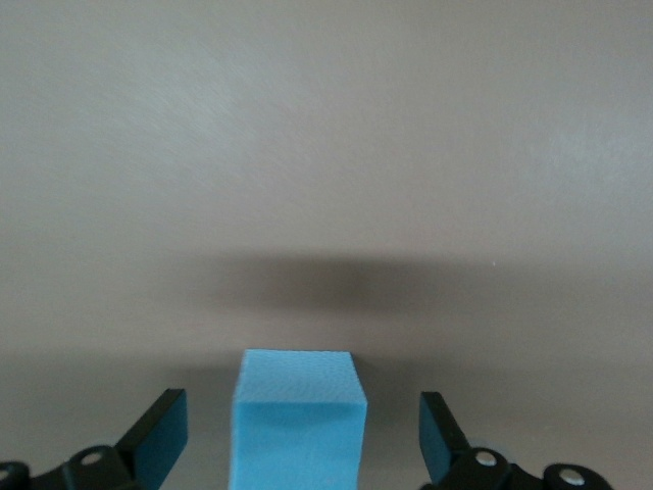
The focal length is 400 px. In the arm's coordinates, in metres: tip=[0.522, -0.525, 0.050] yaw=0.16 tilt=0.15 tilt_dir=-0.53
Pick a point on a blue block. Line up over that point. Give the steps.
Blue block: pixel (298, 419)
Spot straight below the gripper: (304, 399)
Error right in the picture ~ -0.003 m
Error up in the picture ~ -0.005 m
Picture right, in the arm's axes = (cos(yaw), sin(yaw)) = (cos(0.16), sin(0.16)) = (0.987, 0.159)
Picture up, in the arm's axes = (-sin(yaw), cos(yaw)) = (-0.159, 0.987)
Move = error right * picture right + error up * picture up = -0.003 * (0.987, 0.159) + (-0.005) * (-0.159, 0.987) = (-0.002, -0.005) m
Goal = tip + move = (0.522, -0.525) + (-0.002, -0.005) = (0.520, -0.530) m
Distance to move = sqrt((-0.002)**2 + (-0.005)**2) = 0.005 m
Lined up before moving (within 0.02 m)? 0.005 < 0.02, so yes
